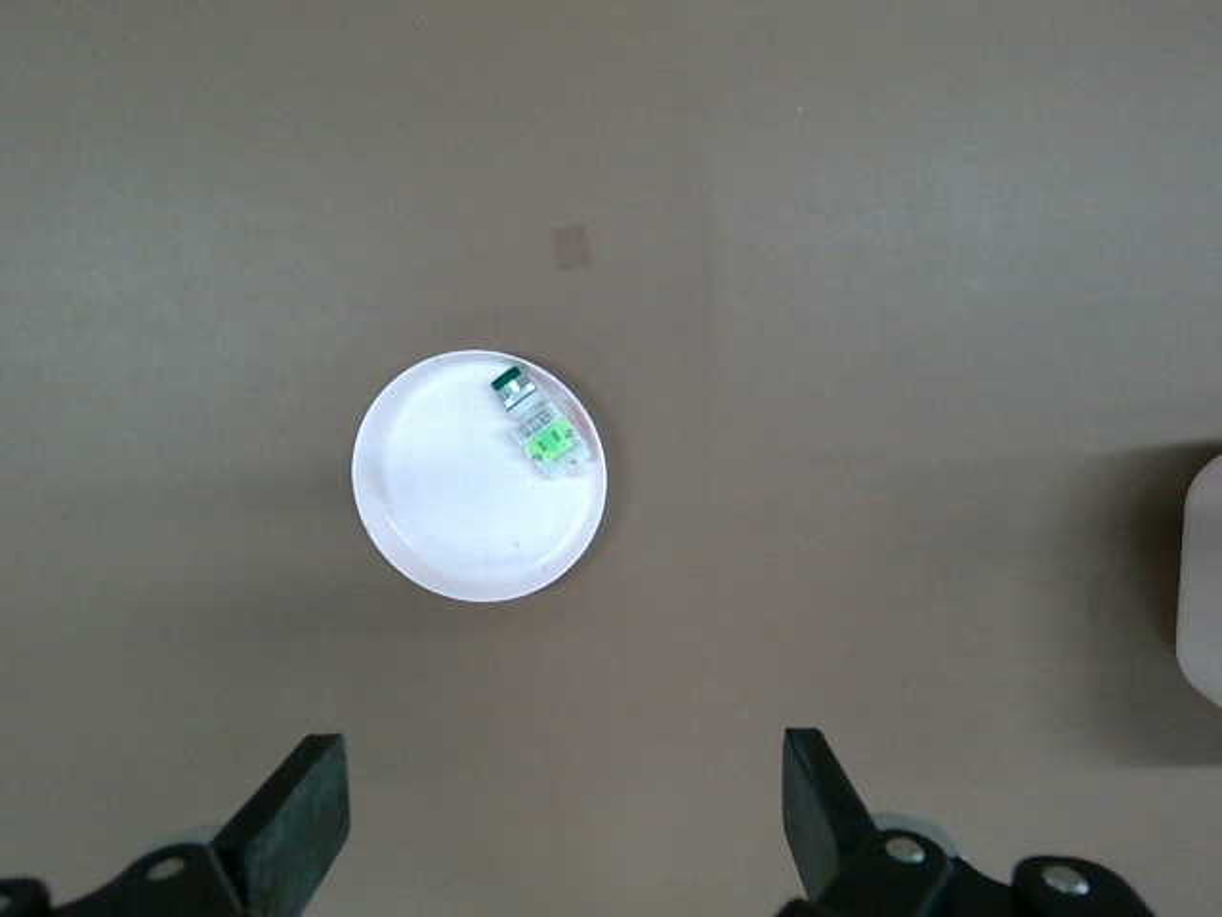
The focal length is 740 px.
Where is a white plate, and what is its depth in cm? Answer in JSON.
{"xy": [461, 511], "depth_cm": 55.9}
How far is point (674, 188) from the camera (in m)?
0.519
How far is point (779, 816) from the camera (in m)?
0.600
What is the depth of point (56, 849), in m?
0.619
